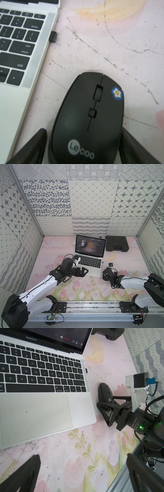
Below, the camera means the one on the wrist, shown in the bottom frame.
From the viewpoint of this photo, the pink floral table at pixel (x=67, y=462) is 222 mm away.
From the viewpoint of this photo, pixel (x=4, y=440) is 161 mm away.
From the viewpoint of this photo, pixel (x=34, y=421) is 192 mm away.
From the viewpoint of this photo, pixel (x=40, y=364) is 220 mm away.
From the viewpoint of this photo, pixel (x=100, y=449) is 285 mm away.
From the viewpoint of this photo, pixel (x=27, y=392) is 194 mm away.
